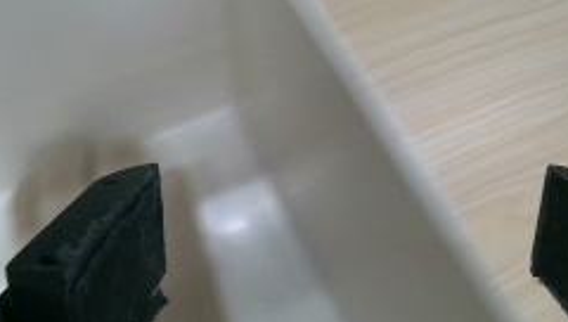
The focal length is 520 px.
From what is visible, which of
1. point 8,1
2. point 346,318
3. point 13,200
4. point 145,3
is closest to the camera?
point 8,1

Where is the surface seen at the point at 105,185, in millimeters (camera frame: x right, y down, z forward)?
(-29, 4, 86)

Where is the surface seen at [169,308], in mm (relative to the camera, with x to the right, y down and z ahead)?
(-56, 73, 254)

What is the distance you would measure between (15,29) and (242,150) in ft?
0.417

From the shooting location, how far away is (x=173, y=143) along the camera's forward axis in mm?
292

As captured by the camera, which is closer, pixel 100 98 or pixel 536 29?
pixel 100 98

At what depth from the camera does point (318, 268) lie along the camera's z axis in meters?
0.264

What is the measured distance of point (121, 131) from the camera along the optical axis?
0.931 ft

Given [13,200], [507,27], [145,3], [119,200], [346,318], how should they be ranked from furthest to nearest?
1. [507,27]
2. [13,200]
3. [346,318]
4. [145,3]
5. [119,200]

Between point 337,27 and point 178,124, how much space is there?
0.120 metres

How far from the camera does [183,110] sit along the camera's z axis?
29.3cm

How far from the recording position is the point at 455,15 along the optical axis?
34.3 cm

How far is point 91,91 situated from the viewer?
0.831 ft

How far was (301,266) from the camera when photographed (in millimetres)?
267

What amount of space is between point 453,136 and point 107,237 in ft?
0.859

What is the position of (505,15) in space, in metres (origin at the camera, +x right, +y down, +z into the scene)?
(0.152, -0.100, 0.345)

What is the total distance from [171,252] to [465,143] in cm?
17.8

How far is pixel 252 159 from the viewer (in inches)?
11.40

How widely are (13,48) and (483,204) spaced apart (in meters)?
0.244

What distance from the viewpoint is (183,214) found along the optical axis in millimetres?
275

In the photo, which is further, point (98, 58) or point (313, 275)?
point (313, 275)

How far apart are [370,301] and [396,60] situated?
0.163 meters

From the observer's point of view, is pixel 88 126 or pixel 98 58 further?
pixel 88 126
